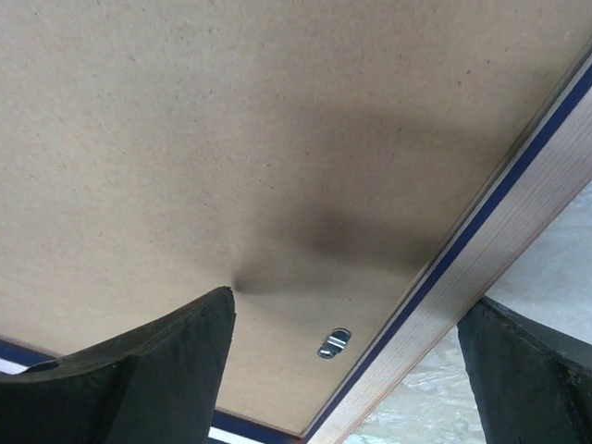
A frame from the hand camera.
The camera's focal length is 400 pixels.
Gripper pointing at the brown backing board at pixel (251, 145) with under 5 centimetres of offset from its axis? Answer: No
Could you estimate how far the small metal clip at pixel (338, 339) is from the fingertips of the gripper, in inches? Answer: 1.1 inches from the fingertips.
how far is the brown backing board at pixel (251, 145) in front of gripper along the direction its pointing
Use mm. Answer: Roughly 13 millimetres ahead of the tips.
